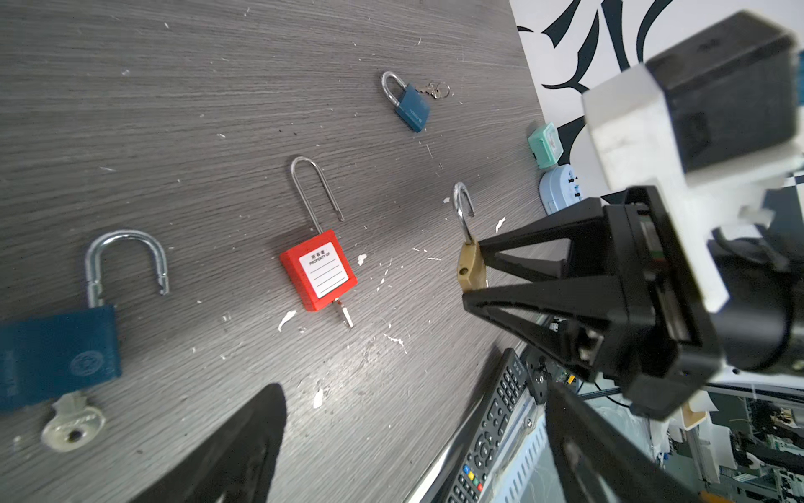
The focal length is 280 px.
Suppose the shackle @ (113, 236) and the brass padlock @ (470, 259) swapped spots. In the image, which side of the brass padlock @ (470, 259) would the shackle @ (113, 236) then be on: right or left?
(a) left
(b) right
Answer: b
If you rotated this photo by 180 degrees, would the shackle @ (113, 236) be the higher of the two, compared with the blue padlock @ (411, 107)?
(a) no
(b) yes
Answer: b
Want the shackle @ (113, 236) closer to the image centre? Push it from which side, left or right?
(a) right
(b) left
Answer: b
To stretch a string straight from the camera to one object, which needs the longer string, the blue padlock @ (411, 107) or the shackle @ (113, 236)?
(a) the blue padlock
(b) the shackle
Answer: a
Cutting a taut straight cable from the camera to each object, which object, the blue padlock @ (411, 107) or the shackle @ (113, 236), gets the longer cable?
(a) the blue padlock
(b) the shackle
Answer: a
